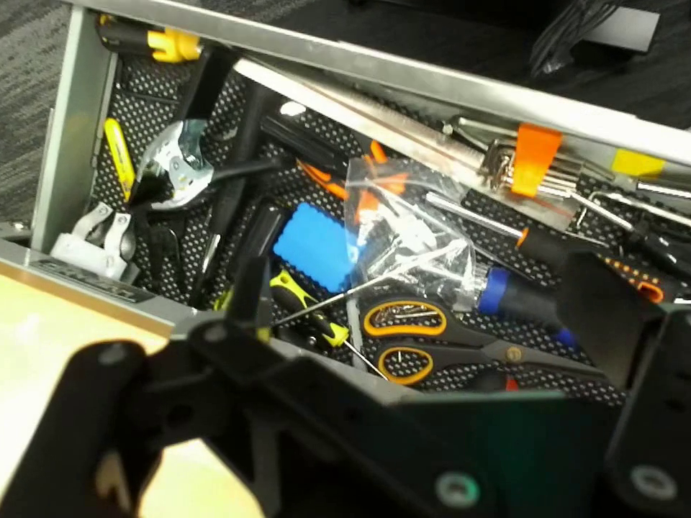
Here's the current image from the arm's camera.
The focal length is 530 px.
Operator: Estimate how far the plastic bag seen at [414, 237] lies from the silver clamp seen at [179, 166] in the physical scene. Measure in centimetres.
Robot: 20 centimetres
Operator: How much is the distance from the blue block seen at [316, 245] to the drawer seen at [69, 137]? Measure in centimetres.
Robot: 24 centimetres
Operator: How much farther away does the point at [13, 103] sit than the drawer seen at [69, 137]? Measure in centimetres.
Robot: 101 centimetres
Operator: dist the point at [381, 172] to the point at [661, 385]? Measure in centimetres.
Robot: 34 centimetres
